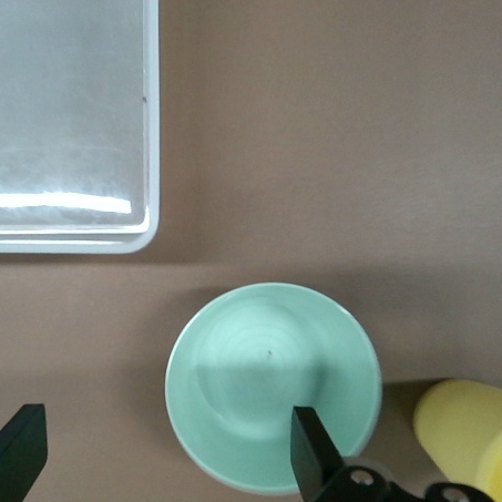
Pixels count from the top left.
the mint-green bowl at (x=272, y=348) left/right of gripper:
Right
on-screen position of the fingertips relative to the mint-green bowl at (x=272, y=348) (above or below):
Below
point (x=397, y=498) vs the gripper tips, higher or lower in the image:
Lower
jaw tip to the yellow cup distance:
0.17 m
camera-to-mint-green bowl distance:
0.28 m
